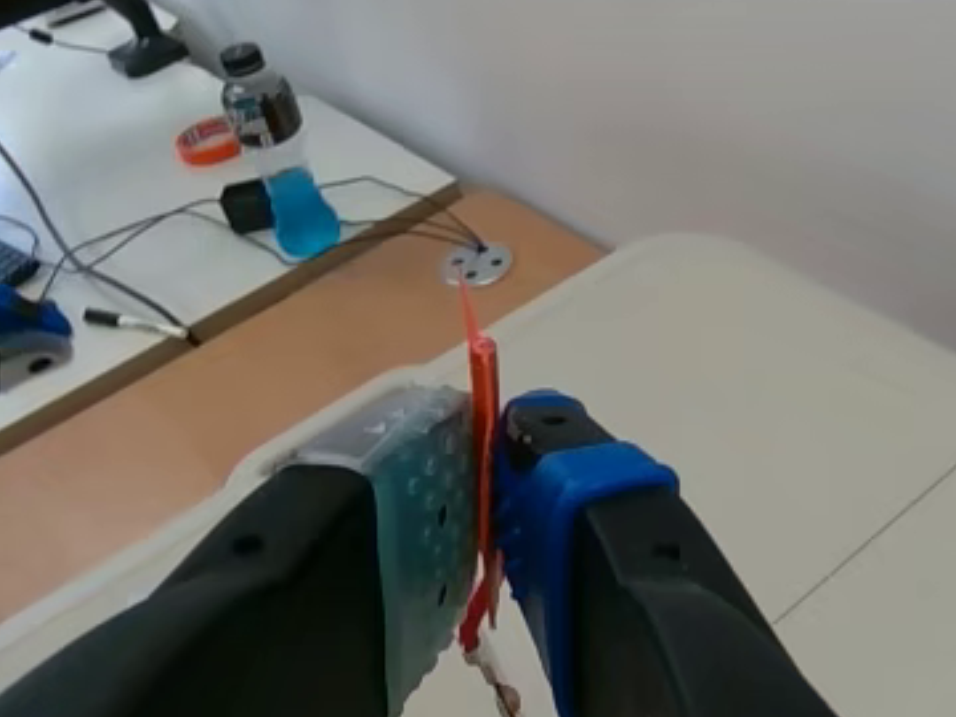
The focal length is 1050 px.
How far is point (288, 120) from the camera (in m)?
1.026
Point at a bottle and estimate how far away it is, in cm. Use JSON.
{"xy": [258, 99], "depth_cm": 99.7}
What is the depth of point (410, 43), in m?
1.159
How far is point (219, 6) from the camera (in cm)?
153.8
